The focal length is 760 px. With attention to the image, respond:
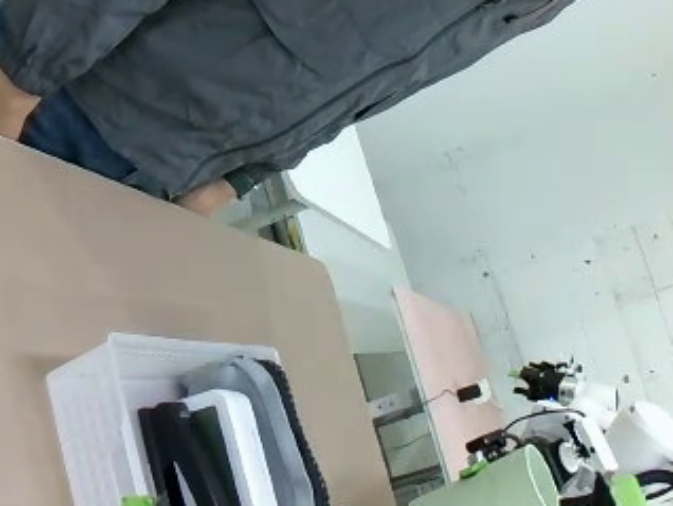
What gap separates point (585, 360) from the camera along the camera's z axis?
395.4cm

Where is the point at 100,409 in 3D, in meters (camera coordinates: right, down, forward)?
(-0.180, 0.118, 0.555)

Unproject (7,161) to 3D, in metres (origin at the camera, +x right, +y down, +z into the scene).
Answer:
(-0.287, -0.082, 0.624)

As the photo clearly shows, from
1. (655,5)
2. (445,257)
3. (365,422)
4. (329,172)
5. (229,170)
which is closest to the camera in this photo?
(229,170)

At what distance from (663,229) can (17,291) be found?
3.89m

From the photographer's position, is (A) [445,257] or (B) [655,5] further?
(A) [445,257]

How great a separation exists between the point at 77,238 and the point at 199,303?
214 millimetres

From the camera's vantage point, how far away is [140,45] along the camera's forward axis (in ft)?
2.24

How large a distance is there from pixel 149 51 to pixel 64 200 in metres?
0.16

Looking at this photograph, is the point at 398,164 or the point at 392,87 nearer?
the point at 392,87

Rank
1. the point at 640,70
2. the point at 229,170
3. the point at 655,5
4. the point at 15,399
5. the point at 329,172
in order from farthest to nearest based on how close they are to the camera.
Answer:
the point at 640,70, the point at 655,5, the point at 329,172, the point at 229,170, the point at 15,399

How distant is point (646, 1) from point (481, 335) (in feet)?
6.61

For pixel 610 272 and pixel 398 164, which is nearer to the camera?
pixel 610 272

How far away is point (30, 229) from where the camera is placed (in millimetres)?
622

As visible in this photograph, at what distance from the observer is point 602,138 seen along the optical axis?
4.12 m

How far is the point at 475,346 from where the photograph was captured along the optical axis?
3.02m

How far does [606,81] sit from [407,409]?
2.47m

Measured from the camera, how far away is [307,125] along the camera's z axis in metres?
0.83

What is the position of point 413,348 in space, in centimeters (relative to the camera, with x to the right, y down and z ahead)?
(22.3, 27.4, 217.8)

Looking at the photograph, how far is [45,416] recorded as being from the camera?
1.824 ft

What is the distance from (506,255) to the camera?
4.25 metres

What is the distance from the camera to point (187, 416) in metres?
0.61

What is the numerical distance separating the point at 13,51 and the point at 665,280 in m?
3.86
